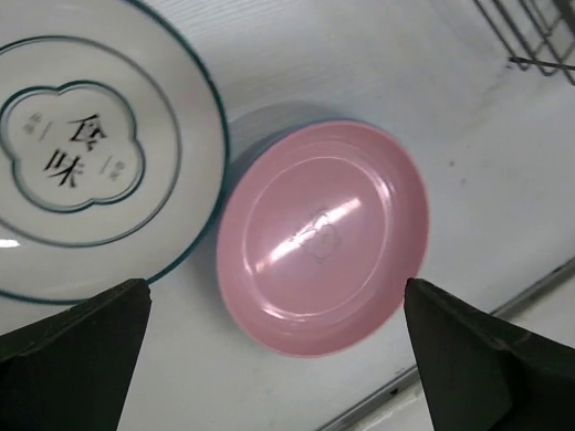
Prompt: How far is it from point (557, 229) over to the pink plate at (322, 235)?
Response: About 33.6 centimetres.

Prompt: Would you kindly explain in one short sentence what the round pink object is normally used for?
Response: It is normally used for holding or serving food.

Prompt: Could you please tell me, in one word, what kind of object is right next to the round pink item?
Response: Plate

Prompt: How far is the pink plate at (322, 235) from where the picture was taken?
Response: About 37.1 centimetres.

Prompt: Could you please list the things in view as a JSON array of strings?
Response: ["white plate with green rim", "pink plate", "black wire object", "black gripper fingers"]

Prompt: Depth reading at the white plate at (66, 135)?
Response: About 28.1 centimetres.

Prompt: Which is closer to where the photo was taken from, point (300, 413) or point (557, 229)?
Response: Point (300, 413).

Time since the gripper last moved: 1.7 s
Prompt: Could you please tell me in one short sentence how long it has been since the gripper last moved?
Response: It has been 1.7 s since the gripper last moved.

